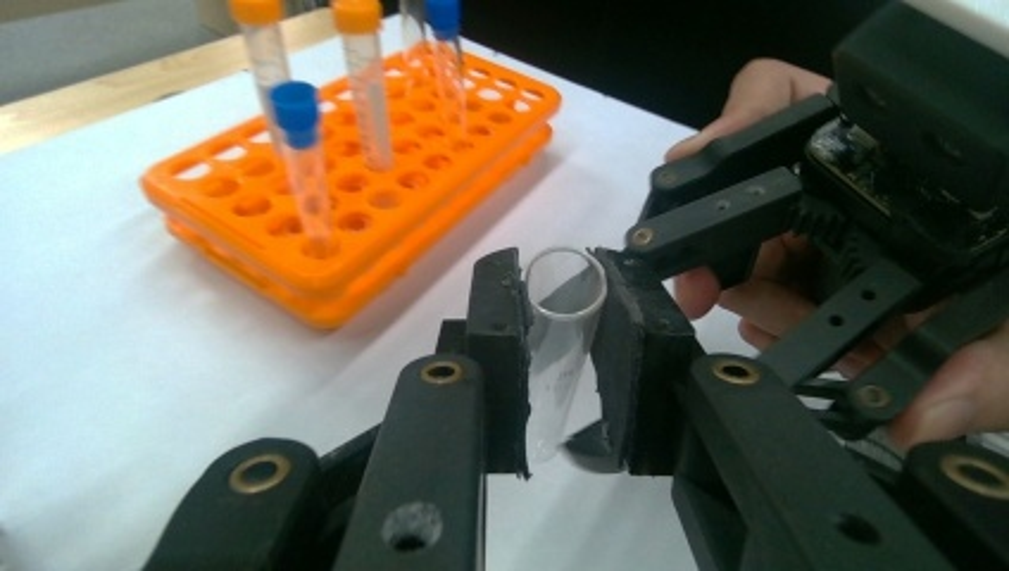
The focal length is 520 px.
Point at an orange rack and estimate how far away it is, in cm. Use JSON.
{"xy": [220, 189], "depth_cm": 25.9}
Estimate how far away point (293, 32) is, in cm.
53.4
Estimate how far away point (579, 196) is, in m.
0.365
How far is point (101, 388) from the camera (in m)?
0.226
